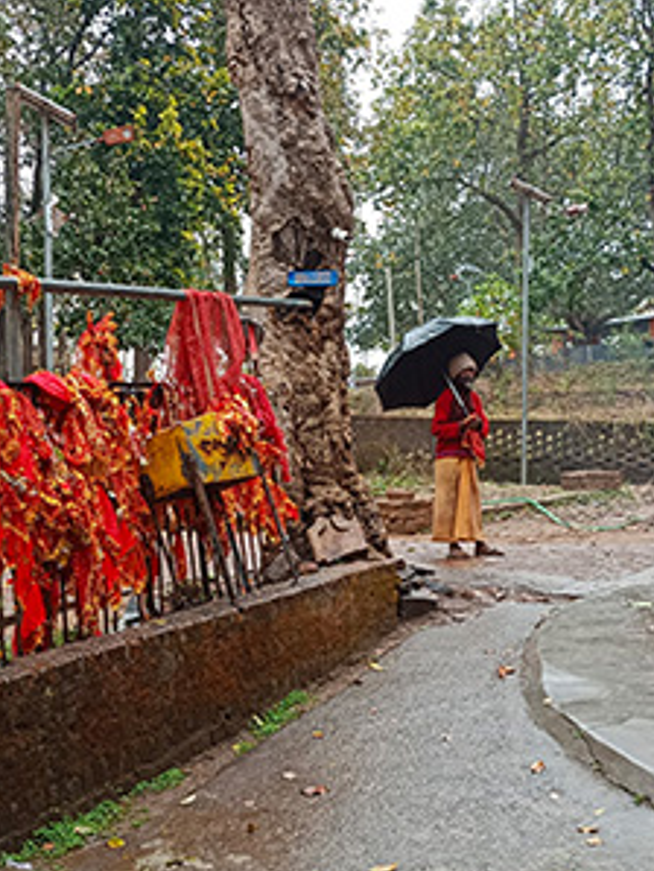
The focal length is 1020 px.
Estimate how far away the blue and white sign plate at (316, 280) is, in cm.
660.7
